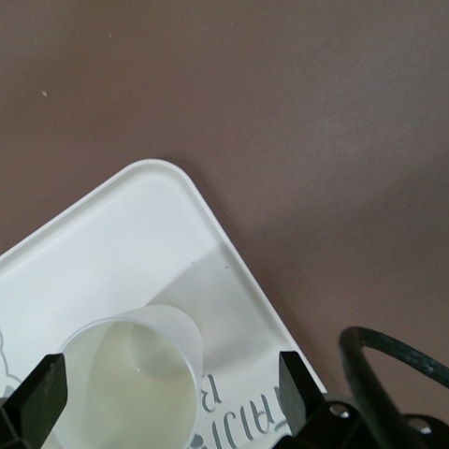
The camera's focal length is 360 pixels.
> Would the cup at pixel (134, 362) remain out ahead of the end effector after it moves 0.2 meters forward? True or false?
false
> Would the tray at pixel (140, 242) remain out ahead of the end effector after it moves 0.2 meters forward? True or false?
false
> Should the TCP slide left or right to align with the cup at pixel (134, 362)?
left
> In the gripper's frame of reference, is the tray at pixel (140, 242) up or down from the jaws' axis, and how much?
1.5 inches up
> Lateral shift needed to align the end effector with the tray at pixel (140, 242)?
1.0 inches to the left
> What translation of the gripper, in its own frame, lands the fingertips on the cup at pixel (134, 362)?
1.2 inches to the left; 1.6 inches down; 3.0 inches forward
